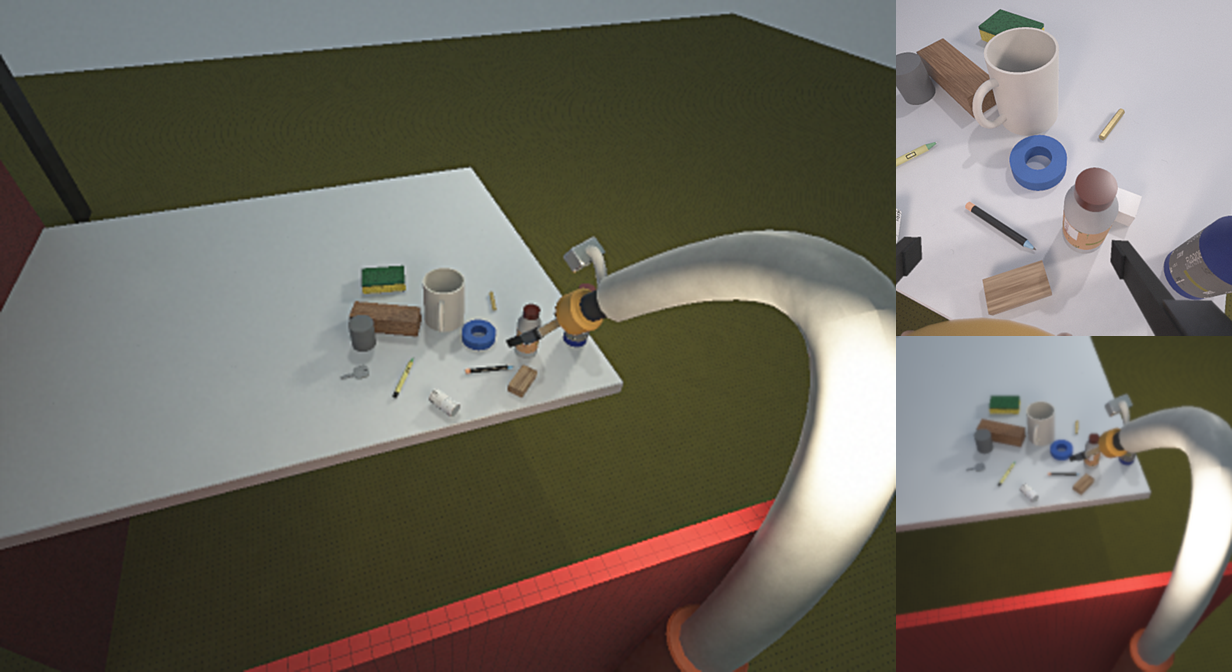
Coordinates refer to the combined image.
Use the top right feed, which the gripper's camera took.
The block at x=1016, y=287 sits 24.0cm from the camera.
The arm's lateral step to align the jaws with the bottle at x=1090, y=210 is 4.9cm to the right.
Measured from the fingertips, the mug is 18.6cm away.
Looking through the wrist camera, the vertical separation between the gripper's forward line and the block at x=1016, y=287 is 7.5cm down.
